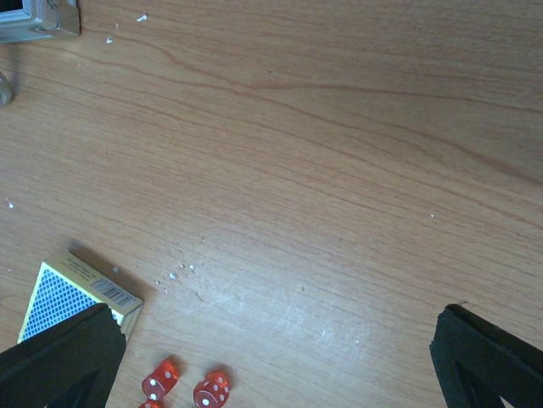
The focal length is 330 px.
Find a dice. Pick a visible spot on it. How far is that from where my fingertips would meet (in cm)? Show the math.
Where the fingertips would meet: at (275, 321), depth ≈ 9.5 cm
Dice: at (212, 391), depth ≈ 19.6 cm
Ahead = object depth - fingertip depth = 19.6 - 9.5 = 10.1 cm
Right of the fingertips ≈ -3.6 cm
Down from the fingertips ≈ 7.8 cm
Distance = √(ahead² + right² + down²) = √(10.1² + (-3.6)² + 7.8²) = 13.3 cm
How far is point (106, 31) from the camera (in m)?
0.192
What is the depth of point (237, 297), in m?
0.196
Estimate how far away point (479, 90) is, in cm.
14.8
